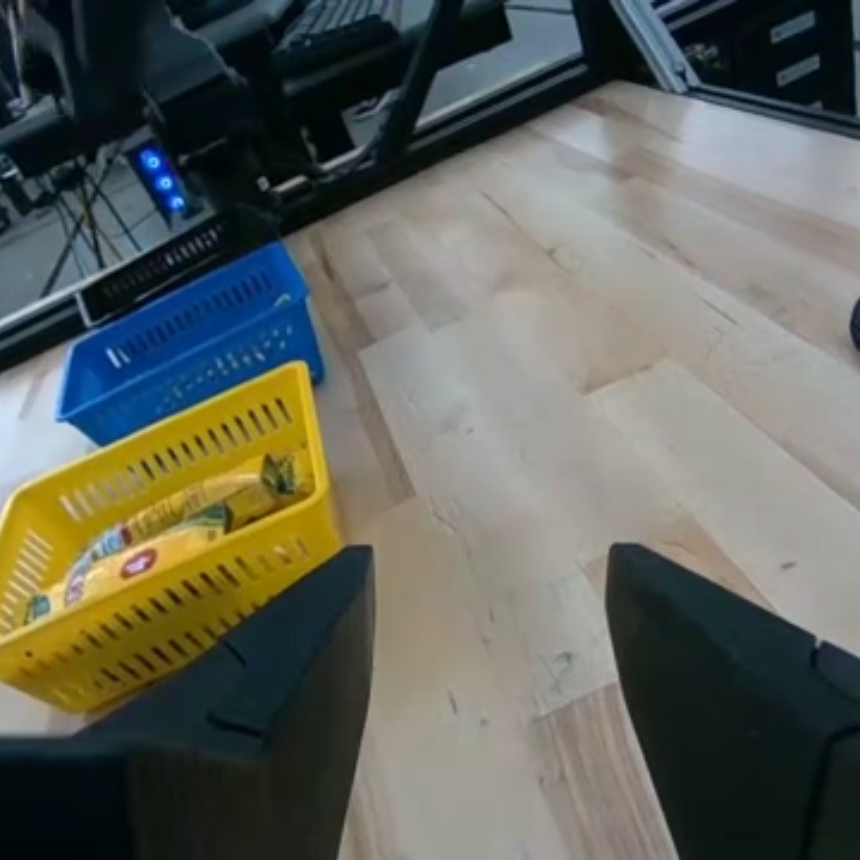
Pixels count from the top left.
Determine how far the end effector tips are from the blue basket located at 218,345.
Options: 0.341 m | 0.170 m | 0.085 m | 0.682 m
0.341 m
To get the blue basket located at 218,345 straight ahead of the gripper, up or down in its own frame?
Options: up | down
down
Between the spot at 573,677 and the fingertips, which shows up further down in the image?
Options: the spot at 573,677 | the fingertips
the spot at 573,677
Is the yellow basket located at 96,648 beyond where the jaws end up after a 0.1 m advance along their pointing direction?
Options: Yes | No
Yes
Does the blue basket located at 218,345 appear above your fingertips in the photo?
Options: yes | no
yes
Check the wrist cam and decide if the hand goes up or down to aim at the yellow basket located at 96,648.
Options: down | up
down
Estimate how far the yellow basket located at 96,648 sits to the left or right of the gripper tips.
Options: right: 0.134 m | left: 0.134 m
left: 0.134 m
